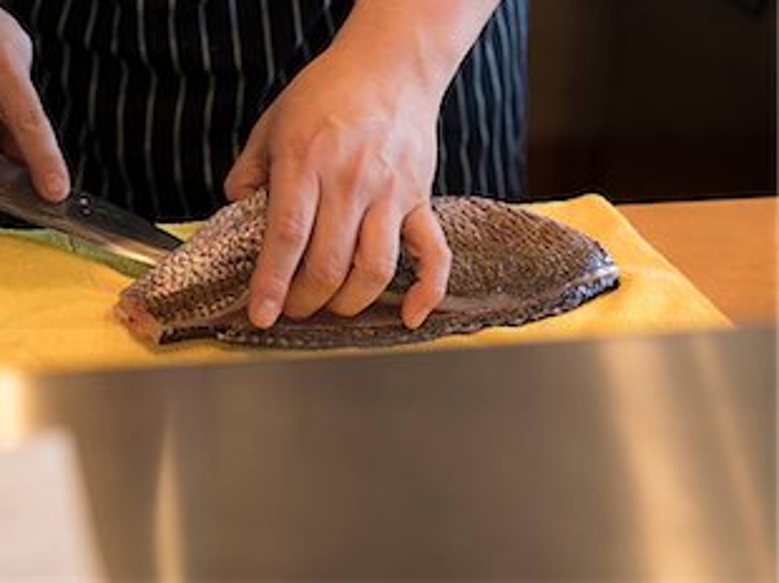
Q: How far is the yellow cutting mat from where the picture was taken, in feet? A rough figure will do. Reply in plain English.
A: The yellow cutting mat appears at a camera distance of 5 feet.
Q: Tell me how far into the scene the fish fillet sits, measured from the camera. (Unit: feet) A rough figure will do. Reply in plain English.
A: From where the picture was taken, the fish fillet is about 5 feet away.
Q: How far does the knife lie from the point of view of this shot, in feet? A rough figure will do. Reply in plain English.
A: The knife sits 6 feet from the camera.
Q: Tell me the distance between the fish fillet at pixel (478, 280) and the knife at pixel (11, 187). (Unit: feet) A rough figure will do. Reply in plain English.
A: The fish fillet at pixel (478, 280) and the knife at pixel (11, 187) are 1 foot apart.
Q: Are the camera and the point at (189, 262) less than 2 feet apart?
A: No
Q: How do the point at (667, 435) and the point at (91, 43) compare, which is closer to the camera? Reply in plain English.
A: Of the point at (667, 435) and the point at (91, 43), the one in front from the camera's view is the point at (667, 435).
Q: Tell me the distance from the camera to the point at (310, 428). (Unit: feet) A rough figure will do. Reply in plain English.
A: Along the camera's viewing axis, the point at (310, 428) is 4 feet out.
Q: dist the point at (310, 428) to the point at (91, 43), in feet? A rough figure will do. Reply in plain English.
A: The 3D distance between the point at (310, 428) and the point at (91, 43) comes to 3 feet.
